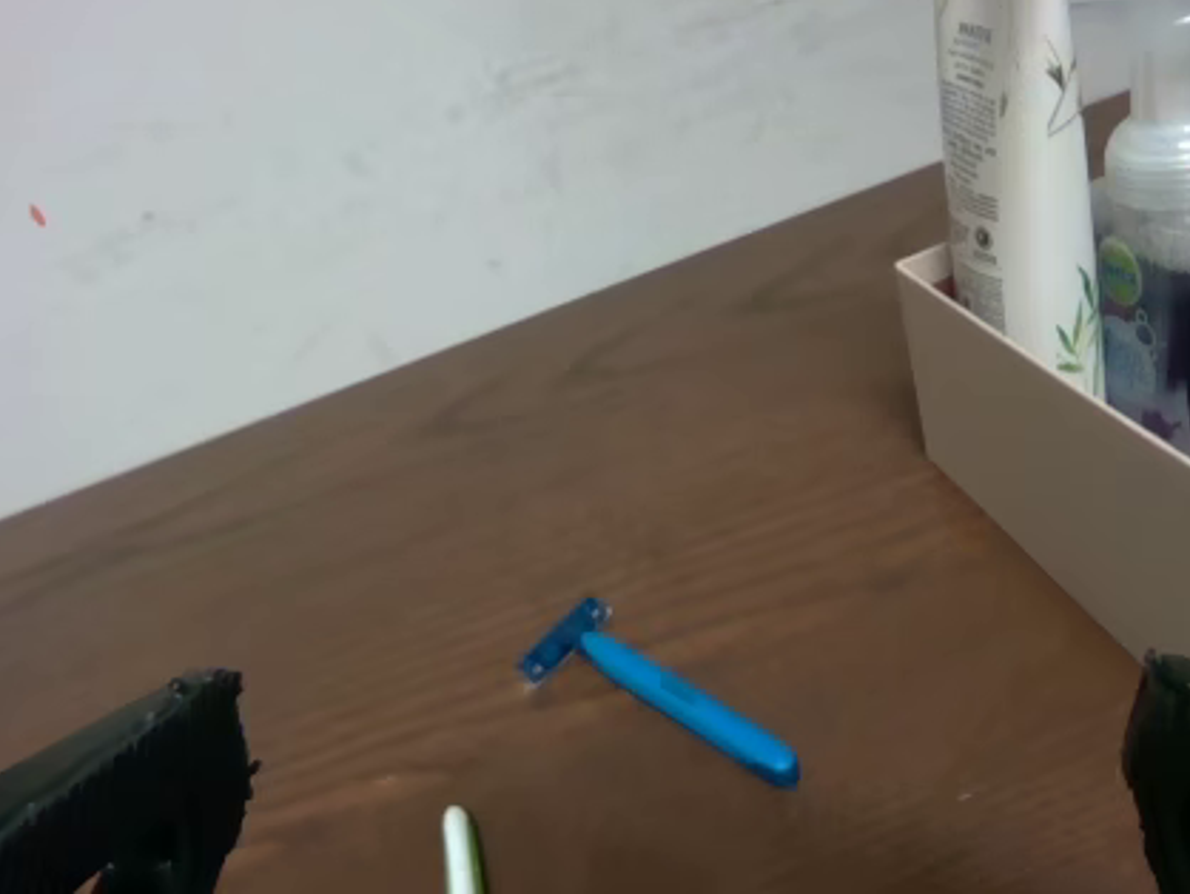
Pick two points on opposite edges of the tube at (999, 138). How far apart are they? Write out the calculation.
Physical span ≈ 4.5 cm
Endpoints: (945, 143), (1082, 133)
Span in pixels = √((1082 - 945)² + (143 - 133)²) = 137 px
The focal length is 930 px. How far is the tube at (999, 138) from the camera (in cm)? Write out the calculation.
Depth = focal length · physical span / span in pixels = 930 · 4.5 / 137 = 30.5 cm
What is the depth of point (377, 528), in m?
0.460
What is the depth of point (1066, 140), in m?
0.285
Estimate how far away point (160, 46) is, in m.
0.504
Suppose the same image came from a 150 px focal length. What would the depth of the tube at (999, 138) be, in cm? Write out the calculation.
Depth = focal length · physical span / span in pixels = 150 · 4.5 / 137 = 4.9 cm
